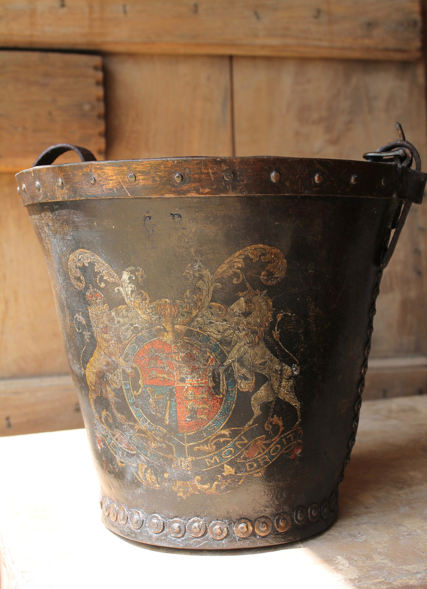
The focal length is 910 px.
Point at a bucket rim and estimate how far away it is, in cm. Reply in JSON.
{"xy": [219, 179], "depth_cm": 60.0}
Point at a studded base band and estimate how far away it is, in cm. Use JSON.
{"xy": [218, 528], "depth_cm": 65.1}
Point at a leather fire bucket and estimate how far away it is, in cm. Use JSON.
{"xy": [219, 331], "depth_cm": 62.5}
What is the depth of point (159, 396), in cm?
63.7
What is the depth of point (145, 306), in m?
0.63
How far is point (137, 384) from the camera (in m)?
0.64
